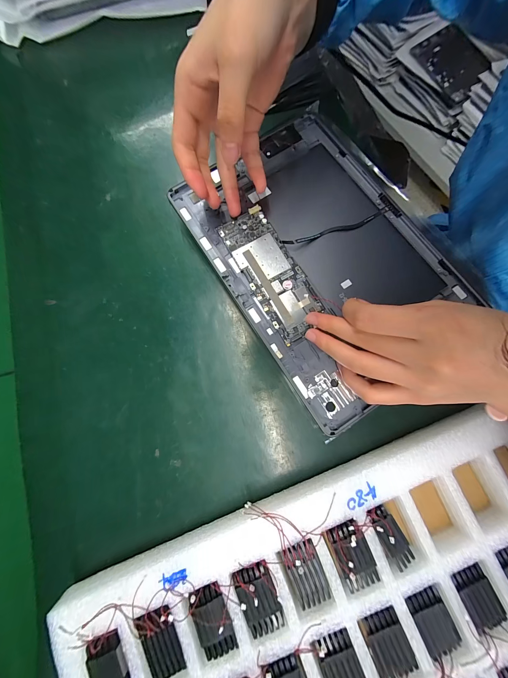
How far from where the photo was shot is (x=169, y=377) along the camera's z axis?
22.8 centimetres

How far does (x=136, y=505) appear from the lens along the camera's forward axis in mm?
217

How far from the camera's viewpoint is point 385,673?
0.18 meters

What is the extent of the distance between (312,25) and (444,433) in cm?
31.0

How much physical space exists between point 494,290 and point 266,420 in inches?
9.33

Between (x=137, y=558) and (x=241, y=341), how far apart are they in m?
0.18

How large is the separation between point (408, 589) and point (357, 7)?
420mm

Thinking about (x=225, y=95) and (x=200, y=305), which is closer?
(x=225, y=95)

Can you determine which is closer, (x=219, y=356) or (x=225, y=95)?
(x=225, y=95)

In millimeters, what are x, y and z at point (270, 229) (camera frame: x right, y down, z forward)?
(14, -99, 215)

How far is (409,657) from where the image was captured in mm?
179

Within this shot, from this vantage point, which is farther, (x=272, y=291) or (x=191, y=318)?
(x=191, y=318)

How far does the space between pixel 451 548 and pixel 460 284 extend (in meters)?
0.20

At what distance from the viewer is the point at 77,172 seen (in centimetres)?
26.0

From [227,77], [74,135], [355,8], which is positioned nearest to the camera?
[227,77]

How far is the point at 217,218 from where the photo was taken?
0.22 m

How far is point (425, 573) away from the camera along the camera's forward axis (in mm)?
184

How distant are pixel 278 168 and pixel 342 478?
0.892 feet

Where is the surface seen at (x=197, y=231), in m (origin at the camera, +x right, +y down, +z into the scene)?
(-0.053, -0.100, 0.222)

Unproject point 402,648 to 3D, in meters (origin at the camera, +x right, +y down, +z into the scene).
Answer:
(0.098, 0.202, 0.180)

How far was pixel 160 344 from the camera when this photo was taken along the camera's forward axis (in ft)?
0.76

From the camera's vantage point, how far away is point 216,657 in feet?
0.60

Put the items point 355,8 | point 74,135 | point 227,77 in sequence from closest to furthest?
point 227,77 < point 355,8 < point 74,135
